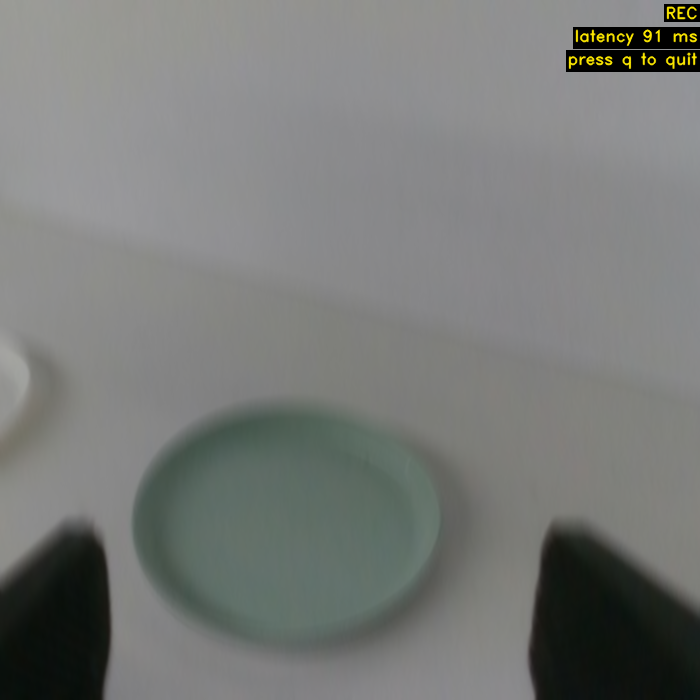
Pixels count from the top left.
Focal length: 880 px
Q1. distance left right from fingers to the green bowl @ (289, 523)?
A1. Just about 0.2 centimeters left.

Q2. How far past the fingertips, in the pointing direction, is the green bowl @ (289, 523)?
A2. 36.4 centimeters in the pointing direction.

